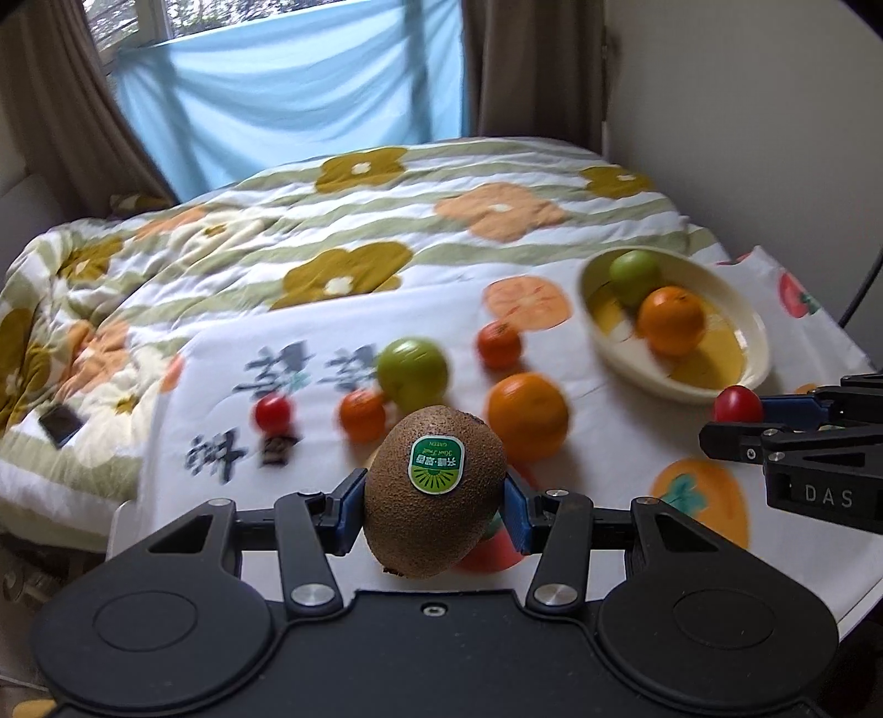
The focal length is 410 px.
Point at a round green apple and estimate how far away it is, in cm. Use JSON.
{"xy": [412, 367], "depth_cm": 27.3}
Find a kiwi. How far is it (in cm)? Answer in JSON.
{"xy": [434, 484], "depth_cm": 12.1}
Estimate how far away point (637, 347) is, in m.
0.321
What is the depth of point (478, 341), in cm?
31.5
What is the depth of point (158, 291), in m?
0.789
